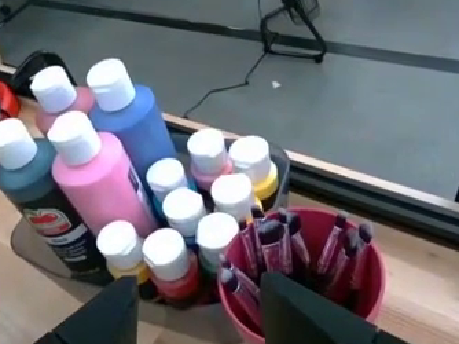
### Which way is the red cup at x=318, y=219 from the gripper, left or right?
Right.

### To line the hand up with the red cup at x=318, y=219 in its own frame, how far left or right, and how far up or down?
69 millimeters to the right, 29 millimeters down.

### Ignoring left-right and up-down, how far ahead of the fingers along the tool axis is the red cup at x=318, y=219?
121 millimeters.

